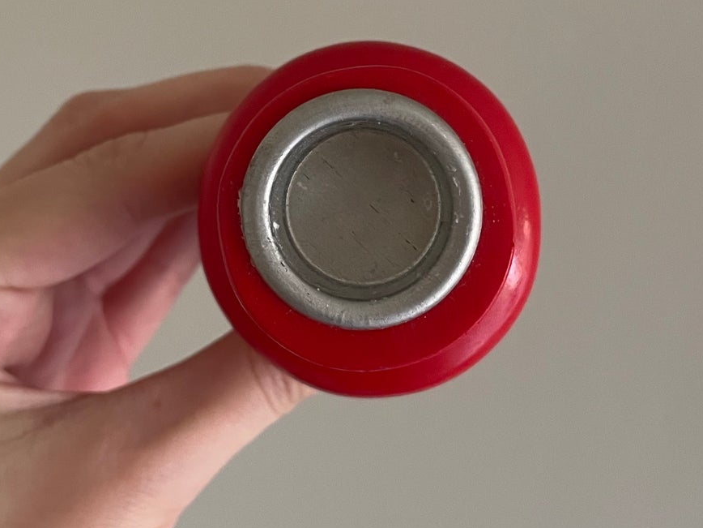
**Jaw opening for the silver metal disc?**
36 millimetres

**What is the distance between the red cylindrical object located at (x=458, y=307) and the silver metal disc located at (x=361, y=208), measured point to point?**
21 millimetres

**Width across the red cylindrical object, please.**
53 millimetres

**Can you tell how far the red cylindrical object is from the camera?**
184 millimetres

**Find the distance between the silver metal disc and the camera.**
189 millimetres

